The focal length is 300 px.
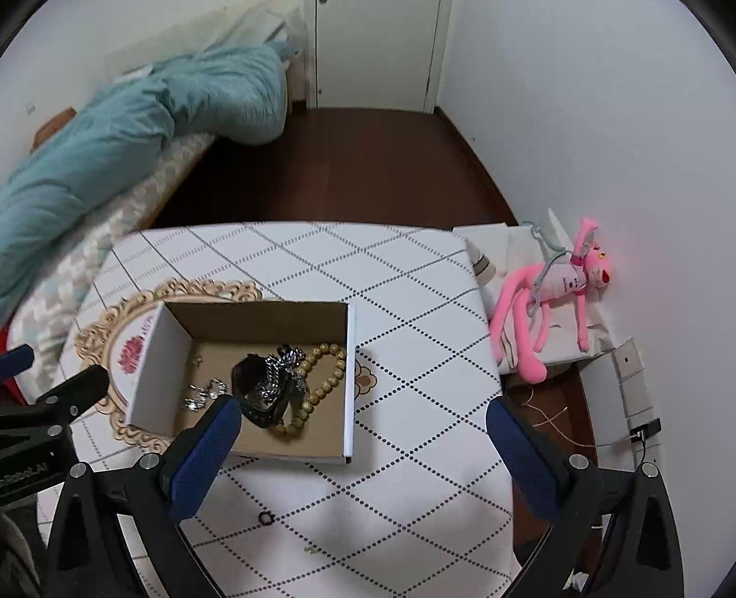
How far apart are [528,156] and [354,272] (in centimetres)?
94.7

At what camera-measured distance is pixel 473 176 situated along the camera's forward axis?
1.36 metres

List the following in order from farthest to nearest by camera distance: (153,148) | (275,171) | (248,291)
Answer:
(275,171) → (153,148) → (248,291)

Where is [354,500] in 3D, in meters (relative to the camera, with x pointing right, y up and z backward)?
(-0.010, -0.168, -0.206)

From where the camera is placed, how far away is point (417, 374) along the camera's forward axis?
0.28m

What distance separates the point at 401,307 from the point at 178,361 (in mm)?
242

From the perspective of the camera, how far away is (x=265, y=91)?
927 mm

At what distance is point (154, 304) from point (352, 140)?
1500 millimetres

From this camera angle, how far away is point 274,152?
1380 millimetres

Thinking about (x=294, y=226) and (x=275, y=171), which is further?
(x=275, y=171)

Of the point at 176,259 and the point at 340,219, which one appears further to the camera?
the point at 340,219

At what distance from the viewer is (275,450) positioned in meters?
0.23

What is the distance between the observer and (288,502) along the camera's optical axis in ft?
0.66

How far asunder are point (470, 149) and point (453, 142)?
0.781ft

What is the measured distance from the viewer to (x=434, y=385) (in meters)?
0.27

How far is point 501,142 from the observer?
1.06 m

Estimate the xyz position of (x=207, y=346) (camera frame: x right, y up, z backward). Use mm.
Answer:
(-168, -48, -276)

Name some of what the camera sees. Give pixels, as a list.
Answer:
- silver link chain (281, 367)
